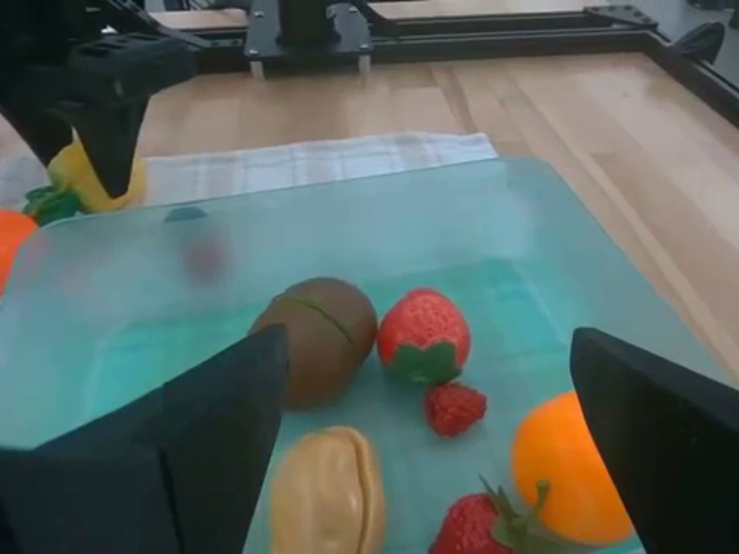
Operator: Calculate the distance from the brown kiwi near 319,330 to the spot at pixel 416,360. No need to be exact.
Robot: 4cm
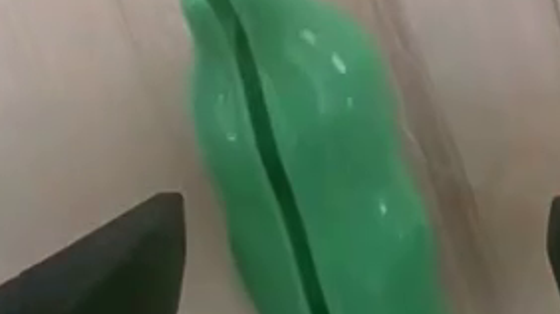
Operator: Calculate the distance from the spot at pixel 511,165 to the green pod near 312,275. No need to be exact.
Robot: 5cm
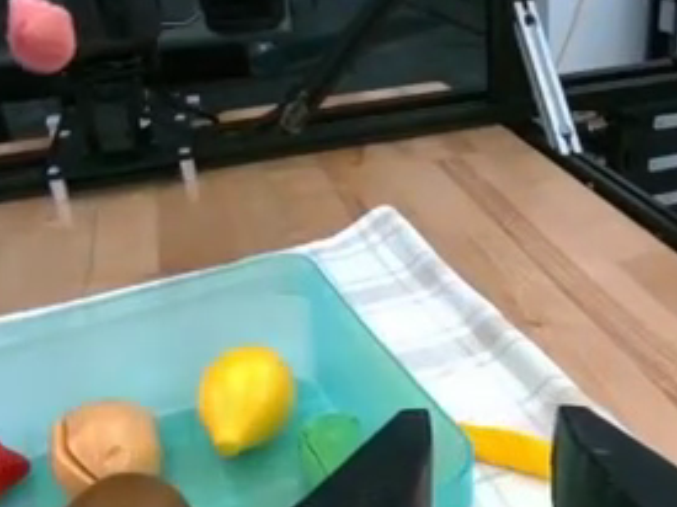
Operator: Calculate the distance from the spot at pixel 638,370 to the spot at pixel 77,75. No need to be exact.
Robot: 51cm
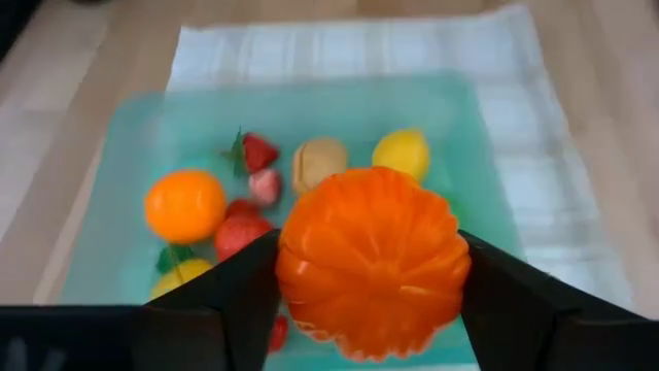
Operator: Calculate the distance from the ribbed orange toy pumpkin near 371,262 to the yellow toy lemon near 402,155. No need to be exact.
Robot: 18cm
